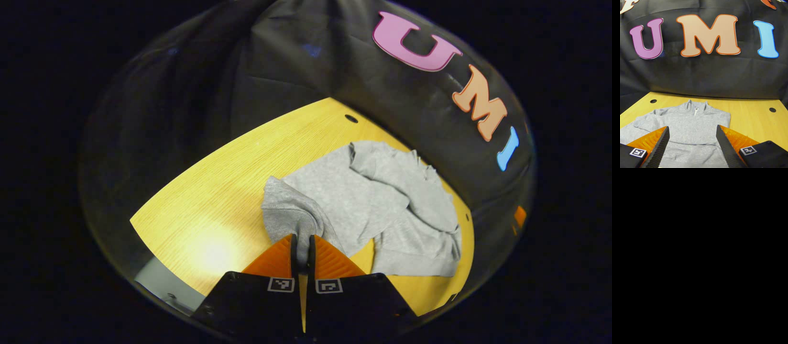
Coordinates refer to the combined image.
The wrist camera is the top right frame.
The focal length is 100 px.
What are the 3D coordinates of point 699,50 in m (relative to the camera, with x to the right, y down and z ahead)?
(-0.021, -0.229, 0.545)

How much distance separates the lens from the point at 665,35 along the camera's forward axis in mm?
494

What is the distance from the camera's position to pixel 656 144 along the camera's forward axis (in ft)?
0.263

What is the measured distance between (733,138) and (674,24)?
2.111 feet

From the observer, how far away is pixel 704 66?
1.935 feet

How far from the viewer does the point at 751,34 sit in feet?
1.583

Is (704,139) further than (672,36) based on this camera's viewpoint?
No

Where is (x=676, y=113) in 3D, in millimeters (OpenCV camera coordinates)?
(-155, 189, 509)

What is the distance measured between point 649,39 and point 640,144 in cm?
66.5

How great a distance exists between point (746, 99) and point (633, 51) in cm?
92.6

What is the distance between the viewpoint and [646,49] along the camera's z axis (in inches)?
20.91

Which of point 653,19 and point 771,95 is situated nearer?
point 653,19

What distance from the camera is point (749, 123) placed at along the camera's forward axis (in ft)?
1.406

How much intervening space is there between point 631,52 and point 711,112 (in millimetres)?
743

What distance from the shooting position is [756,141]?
0.275 ft

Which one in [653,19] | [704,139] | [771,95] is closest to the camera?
[704,139]

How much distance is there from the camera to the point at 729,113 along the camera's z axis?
0.511 m
